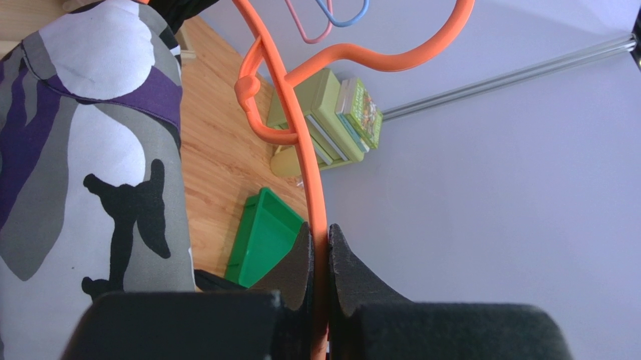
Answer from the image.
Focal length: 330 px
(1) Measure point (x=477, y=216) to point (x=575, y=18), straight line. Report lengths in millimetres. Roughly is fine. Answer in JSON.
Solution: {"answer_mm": 547}
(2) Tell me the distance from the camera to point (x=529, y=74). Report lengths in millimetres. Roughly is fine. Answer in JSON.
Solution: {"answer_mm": 935}
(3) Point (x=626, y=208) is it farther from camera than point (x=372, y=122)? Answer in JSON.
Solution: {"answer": false}
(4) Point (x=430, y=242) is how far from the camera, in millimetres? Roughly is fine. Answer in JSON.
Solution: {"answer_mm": 931}
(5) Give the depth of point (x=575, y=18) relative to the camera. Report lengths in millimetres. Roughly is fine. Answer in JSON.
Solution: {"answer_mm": 793}
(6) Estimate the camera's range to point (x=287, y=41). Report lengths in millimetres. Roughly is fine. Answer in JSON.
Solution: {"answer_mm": 871}
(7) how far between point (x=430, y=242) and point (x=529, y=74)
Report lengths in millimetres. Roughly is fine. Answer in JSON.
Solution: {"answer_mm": 569}
